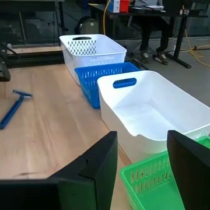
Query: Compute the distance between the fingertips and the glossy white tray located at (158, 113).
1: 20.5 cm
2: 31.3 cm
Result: 2
